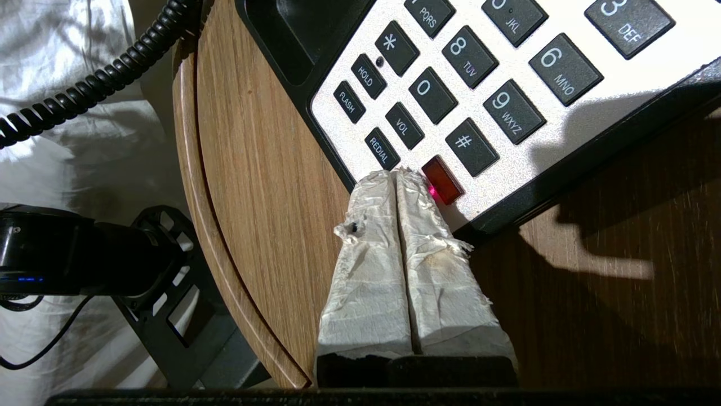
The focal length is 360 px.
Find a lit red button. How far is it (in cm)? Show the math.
Position in the image: (442, 179)
Edge pixels: (430, 161), (455, 200)
Apparent size = √((455 - 430)² + (200 - 161)²) = 46 px
True size ≈ 1.5 cm
Distance = focal length × true size / apparent size = 360 × 1.5 / 46 = 11.7 cm
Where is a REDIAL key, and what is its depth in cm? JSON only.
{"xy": [382, 148], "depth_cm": 12.8}
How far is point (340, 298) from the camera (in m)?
0.081
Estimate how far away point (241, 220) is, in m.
0.240
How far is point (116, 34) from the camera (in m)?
0.350
